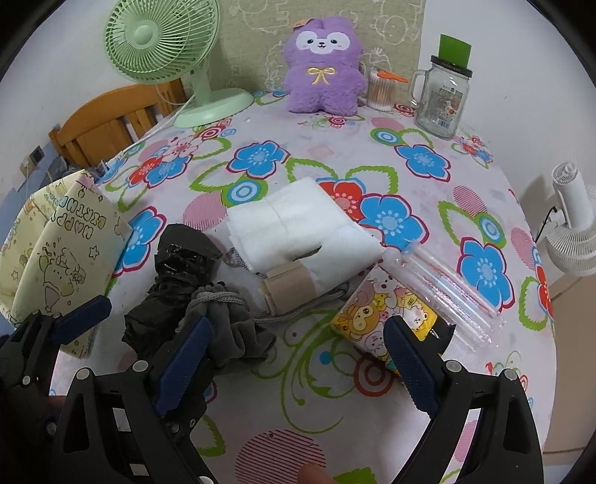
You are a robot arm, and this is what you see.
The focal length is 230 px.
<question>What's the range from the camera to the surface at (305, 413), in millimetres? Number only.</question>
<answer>121</answer>
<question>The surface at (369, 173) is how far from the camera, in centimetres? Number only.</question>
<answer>23.7</answer>
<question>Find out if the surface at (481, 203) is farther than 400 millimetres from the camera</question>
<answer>no</answer>
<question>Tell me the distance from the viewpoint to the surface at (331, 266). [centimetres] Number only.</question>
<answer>15.5</answer>
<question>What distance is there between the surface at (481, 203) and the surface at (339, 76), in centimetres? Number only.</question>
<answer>27.8</answer>
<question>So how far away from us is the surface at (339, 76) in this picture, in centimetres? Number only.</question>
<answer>27.5</answer>
